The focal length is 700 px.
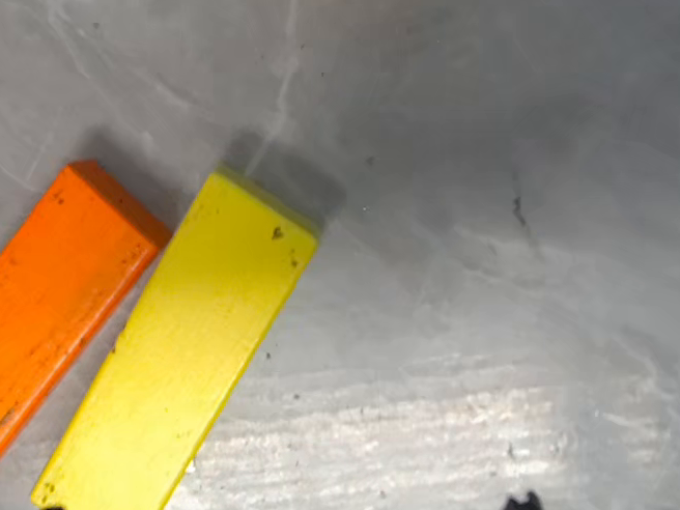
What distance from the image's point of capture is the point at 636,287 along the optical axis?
17.4 cm

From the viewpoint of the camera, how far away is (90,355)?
0.18 metres

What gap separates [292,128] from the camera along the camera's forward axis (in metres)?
0.17

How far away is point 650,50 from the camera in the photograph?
16.2 cm

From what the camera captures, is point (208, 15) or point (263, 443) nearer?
point (208, 15)

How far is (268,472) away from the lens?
0.19m

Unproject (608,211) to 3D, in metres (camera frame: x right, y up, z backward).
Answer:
(0.063, 0.011, -0.171)

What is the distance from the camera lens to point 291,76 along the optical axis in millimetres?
167

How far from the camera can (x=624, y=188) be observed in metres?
0.17

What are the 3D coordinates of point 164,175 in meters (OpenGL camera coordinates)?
(-0.045, 0.019, -0.174)

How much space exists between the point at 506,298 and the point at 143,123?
0.10 metres

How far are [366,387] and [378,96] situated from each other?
0.223 feet

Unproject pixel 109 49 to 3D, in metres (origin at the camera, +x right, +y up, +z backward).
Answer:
(-0.058, 0.049, -0.167)

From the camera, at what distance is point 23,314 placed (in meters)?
0.17

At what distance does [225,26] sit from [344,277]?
0.213 ft

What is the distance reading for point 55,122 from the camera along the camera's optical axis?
17.2cm

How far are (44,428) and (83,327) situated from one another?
0.125 ft

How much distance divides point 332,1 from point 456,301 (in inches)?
2.94

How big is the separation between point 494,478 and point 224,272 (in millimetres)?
84
